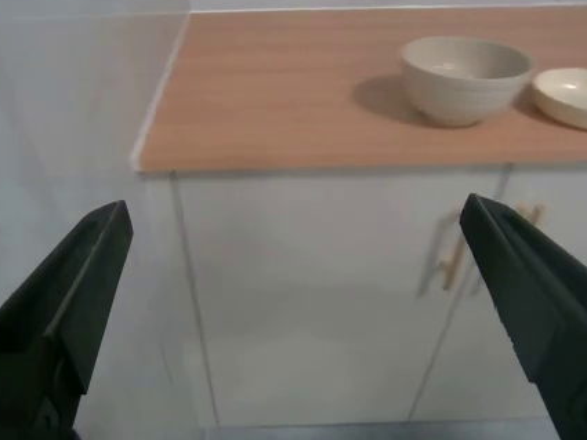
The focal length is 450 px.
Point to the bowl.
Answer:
(466, 79)

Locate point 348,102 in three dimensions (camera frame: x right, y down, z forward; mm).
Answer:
(71, -152, 597)

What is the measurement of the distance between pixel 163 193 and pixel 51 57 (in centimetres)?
23.4

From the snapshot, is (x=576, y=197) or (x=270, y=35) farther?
(x=270, y=35)

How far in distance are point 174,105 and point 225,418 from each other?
0.647 meters

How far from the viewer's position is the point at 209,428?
98.1 cm

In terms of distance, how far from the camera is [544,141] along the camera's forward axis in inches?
20.93

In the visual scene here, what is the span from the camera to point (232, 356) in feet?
2.480

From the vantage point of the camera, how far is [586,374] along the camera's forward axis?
8.2cm

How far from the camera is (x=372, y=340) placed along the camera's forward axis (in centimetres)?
75.5

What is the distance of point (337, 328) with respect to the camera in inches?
28.66

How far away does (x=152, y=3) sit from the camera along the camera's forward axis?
574mm

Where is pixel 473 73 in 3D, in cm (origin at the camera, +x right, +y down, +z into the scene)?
(23.1, -18.8, 60.1)

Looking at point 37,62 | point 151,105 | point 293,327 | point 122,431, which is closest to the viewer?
point 37,62

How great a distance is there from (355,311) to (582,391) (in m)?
0.630

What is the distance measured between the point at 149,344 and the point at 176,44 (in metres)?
0.468

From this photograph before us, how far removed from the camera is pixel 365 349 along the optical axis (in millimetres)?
772

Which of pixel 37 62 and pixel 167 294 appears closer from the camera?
pixel 37 62
